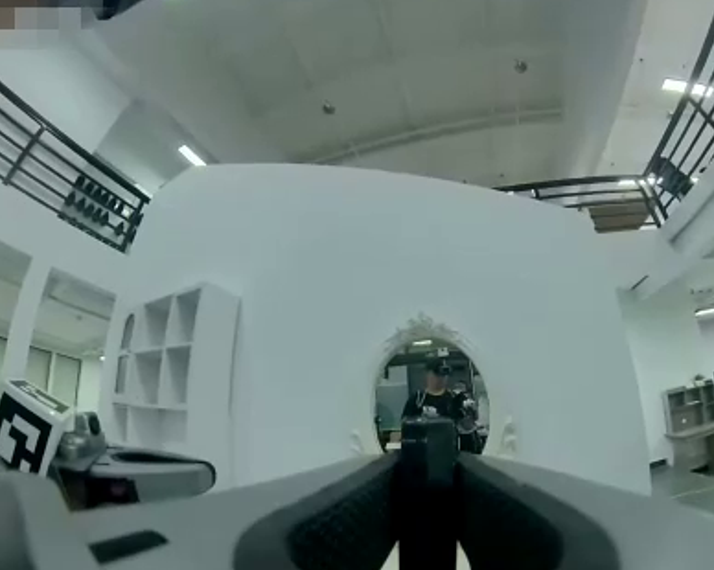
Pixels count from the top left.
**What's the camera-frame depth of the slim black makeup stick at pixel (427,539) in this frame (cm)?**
8

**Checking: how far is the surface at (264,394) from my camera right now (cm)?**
132

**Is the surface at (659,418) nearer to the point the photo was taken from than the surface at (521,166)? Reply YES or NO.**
YES

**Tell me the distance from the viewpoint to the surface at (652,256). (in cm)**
191

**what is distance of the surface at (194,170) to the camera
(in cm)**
271

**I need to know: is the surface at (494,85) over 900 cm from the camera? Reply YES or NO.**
NO

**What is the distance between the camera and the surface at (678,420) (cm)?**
179

